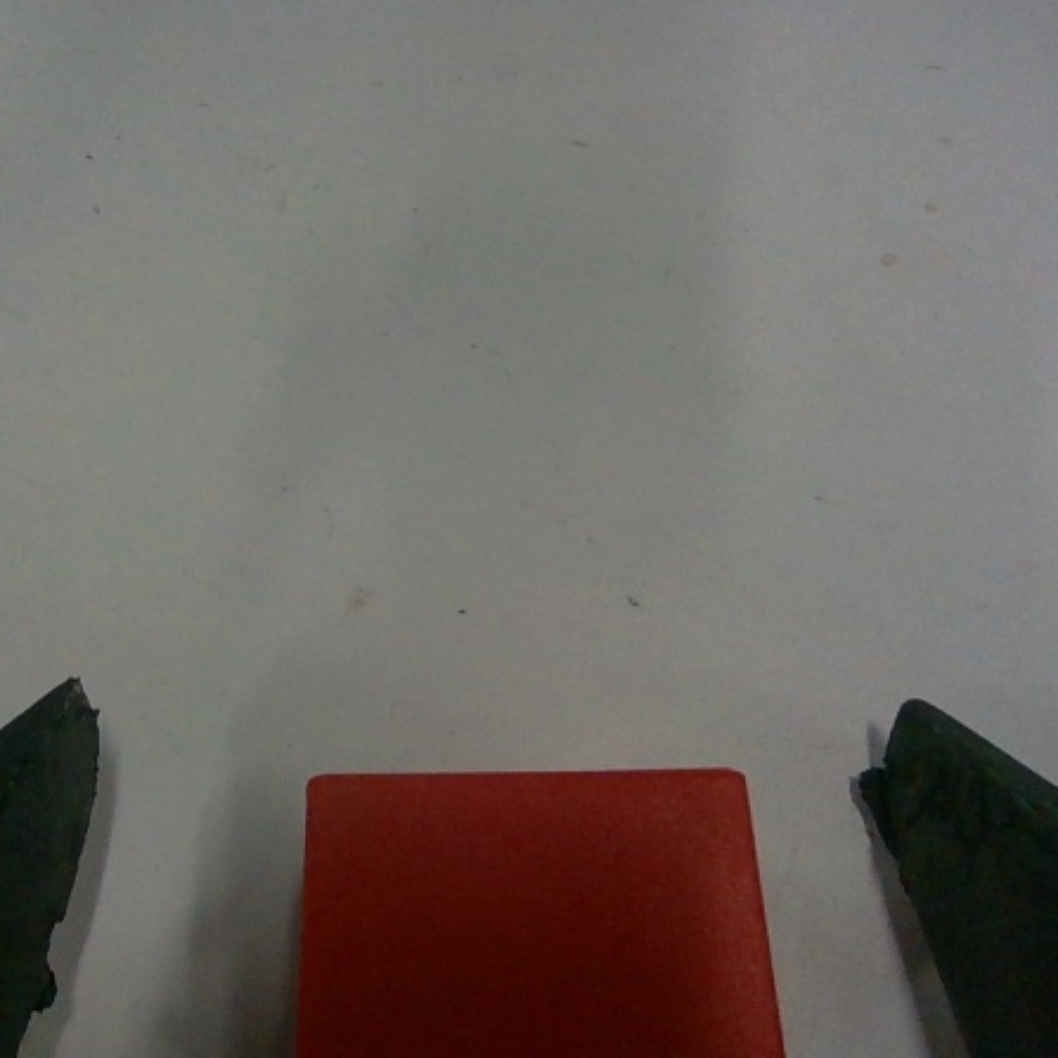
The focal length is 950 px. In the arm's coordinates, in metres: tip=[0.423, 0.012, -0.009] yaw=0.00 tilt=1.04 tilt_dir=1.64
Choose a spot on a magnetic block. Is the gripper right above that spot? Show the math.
Magnetic block: at (533, 919)
Where the gripper would land: (492, 749)
Gap right in the picture ≈ 0.004 m
Gap up in the picture ≈ -0.020 m
Picture right, in the arm's axes = (cos(yaw), sin(yaw)) = (cos(0.00), sin(0.00)) = (1.000, 0.000)
Picture up, in the arm's axes = (-sin(yaw), cos(yaw)) = (0.000, 1.000)
Move = gap right · picture right + gap up · picture up = 0.004 · (1.000, 0.000) + (-0.020) · (0.000, 1.000) = (0.004, -0.020) m
New position = tip + move = (0.423, 0.012) + (0.004, -0.020) = (0.427, -0.008) m
Distance to move = √(0.004² + (-0.020)²) = 0.02040 m
Lined up (within 0.02 m)? 0.02040 ≥ 0.02, so no
